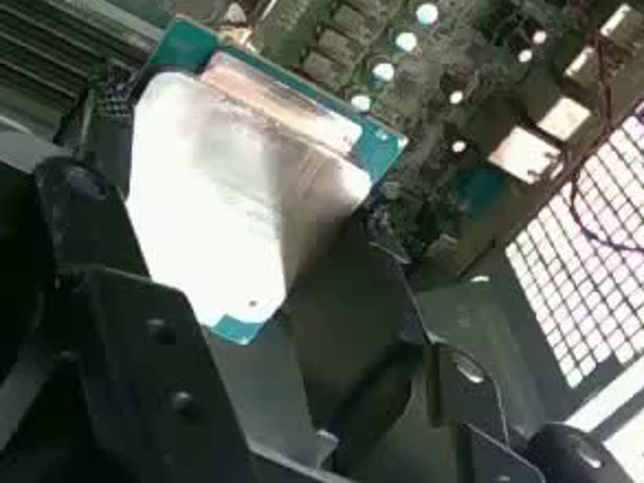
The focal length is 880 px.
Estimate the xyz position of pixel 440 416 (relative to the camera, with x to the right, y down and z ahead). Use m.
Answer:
(0.014, 0.021, 0.109)

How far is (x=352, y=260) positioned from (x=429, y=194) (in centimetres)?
23.6

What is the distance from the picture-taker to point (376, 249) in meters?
0.142

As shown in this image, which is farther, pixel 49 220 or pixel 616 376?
pixel 616 376

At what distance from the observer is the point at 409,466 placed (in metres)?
0.104

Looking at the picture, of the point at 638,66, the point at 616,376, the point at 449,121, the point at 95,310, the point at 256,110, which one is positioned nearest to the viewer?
the point at 95,310

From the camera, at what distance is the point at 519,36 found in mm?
335

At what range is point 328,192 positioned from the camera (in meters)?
0.150

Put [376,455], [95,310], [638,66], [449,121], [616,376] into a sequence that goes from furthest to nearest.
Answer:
[449,121], [638,66], [616,376], [376,455], [95,310]

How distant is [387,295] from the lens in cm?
13.5

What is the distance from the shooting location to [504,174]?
362 mm

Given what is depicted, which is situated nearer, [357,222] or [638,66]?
[357,222]

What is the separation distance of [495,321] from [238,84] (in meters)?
0.204

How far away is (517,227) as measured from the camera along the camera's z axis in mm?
351

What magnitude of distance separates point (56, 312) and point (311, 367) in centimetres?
5.7

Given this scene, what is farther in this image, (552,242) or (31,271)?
(552,242)

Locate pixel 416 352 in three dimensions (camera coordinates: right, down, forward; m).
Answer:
(0.013, 0.015, 0.125)

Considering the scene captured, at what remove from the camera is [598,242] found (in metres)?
0.306

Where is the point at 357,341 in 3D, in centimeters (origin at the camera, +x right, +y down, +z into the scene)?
(0.5, 1.5, 13.4)

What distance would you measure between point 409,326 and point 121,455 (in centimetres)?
6.5

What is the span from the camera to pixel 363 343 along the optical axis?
13.3 cm

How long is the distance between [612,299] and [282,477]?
0.229 metres

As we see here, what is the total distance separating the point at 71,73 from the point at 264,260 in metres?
0.207
